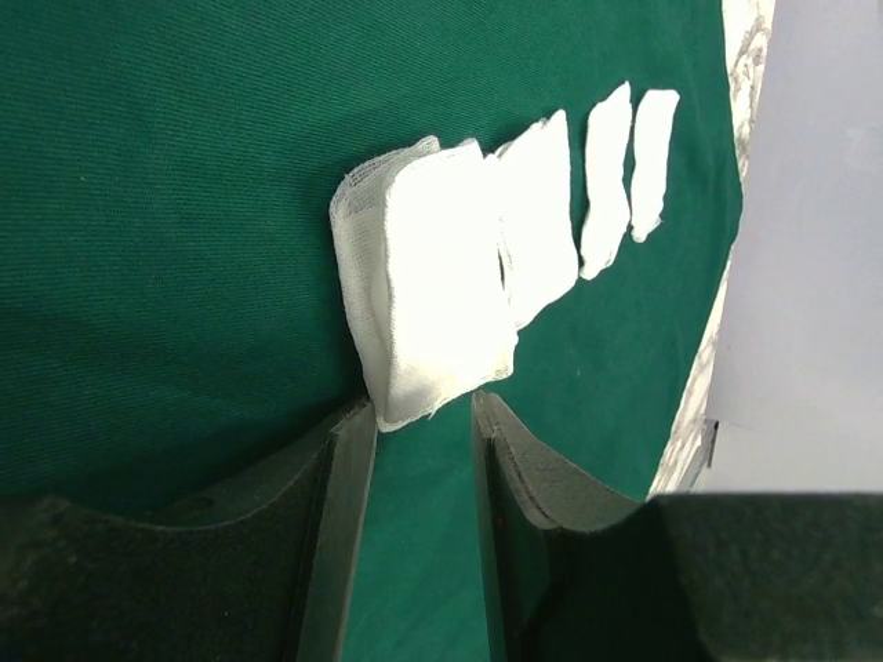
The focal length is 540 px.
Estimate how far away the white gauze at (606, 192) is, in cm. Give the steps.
Physical size ≈ 7.5 cm
Edge pixels: (603, 267), (612, 92)
Apparent size = √((612 - 603)² + (267 - 92)²) = 175 px
Depth = focal length × physical size / apparent size = 540 × 7.5 / 175 = 23.1 cm
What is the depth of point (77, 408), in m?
0.089
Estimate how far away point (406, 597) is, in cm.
19.1
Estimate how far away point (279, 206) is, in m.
0.111
